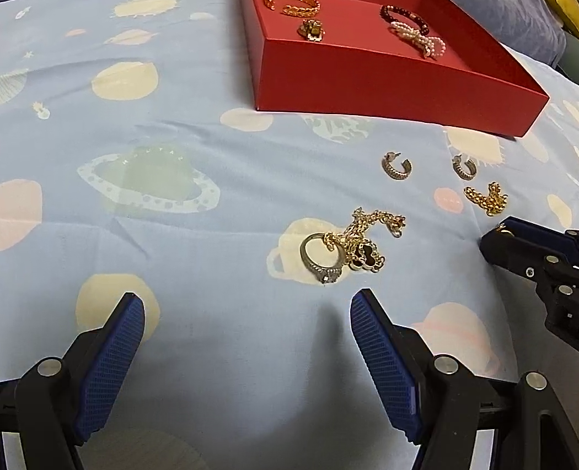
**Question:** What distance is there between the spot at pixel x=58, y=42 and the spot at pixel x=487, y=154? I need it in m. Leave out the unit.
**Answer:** 0.354

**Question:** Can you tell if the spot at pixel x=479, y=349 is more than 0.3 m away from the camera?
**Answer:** no

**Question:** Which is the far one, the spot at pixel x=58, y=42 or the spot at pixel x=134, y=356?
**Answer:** spot at pixel x=58, y=42

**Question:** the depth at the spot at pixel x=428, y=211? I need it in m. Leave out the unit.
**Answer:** 0.179

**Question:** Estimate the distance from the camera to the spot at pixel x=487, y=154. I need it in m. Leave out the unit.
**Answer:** 0.223

